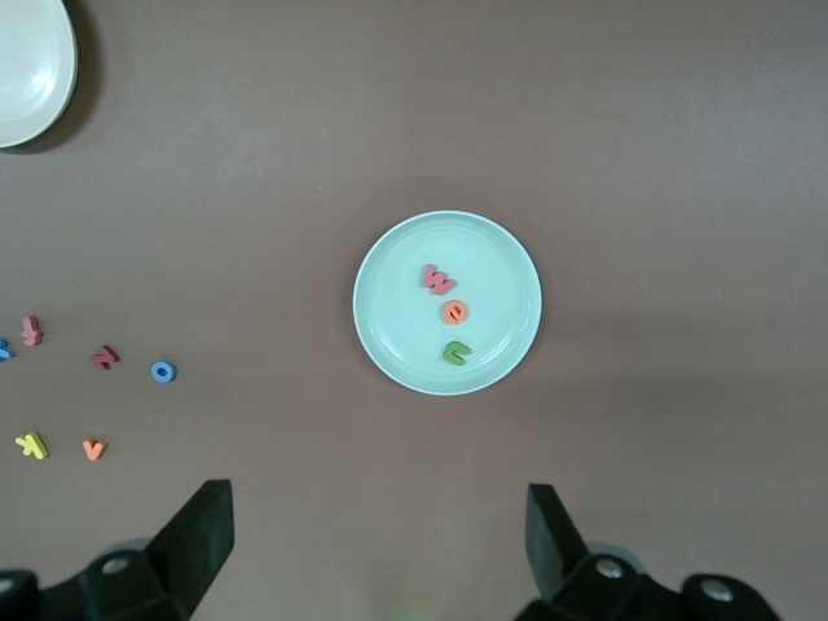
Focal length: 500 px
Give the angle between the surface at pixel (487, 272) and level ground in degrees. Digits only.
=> 4
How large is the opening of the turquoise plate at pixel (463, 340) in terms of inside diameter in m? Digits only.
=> 0.19
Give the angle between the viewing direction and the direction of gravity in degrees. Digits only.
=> 12
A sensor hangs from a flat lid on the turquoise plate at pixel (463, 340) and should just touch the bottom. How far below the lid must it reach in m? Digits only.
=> 0.02
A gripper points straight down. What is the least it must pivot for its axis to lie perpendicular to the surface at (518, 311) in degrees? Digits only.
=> 27
